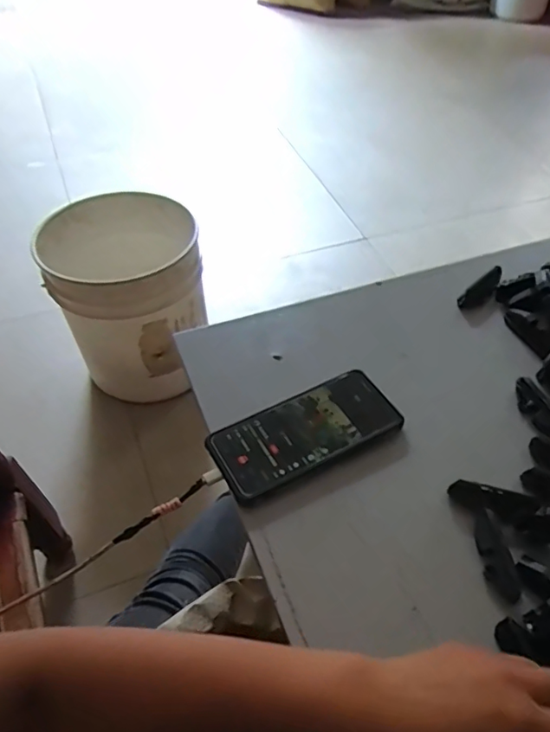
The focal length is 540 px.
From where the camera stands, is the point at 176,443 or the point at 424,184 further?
the point at 424,184

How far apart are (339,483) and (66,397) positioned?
1.03m

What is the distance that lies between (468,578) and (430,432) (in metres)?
0.14

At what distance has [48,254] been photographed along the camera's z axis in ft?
3.81

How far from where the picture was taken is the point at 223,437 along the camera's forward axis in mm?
481

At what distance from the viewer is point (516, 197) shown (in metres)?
2.15

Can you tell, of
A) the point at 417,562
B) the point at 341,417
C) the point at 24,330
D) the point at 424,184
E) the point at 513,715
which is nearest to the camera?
the point at 513,715

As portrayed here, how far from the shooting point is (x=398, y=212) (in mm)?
1972

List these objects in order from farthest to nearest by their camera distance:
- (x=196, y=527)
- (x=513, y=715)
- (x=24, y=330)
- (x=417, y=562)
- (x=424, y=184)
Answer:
(x=424, y=184)
(x=24, y=330)
(x=196, y=527)
(x=417, y=562)
(x=513, y=715)

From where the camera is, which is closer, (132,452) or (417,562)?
(417,562)

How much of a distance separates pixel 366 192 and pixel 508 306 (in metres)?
1.50

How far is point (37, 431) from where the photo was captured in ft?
4.34

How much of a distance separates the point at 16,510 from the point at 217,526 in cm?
28.6

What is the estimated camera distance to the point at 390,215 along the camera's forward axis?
6.415ft

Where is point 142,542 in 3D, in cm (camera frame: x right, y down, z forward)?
(-26.8, 36.0, 106.3)

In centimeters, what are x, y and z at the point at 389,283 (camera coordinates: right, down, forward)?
(13.4, -9.3, 63.3)

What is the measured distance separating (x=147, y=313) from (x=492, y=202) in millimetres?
1602

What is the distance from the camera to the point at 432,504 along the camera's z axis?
0.43 m

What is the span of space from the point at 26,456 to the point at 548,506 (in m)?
1.23

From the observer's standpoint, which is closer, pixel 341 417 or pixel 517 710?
pixel 517 710

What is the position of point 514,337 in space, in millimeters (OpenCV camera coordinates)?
(264, -30, 583)

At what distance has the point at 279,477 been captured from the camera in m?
0.45

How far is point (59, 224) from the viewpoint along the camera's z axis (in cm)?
116.8
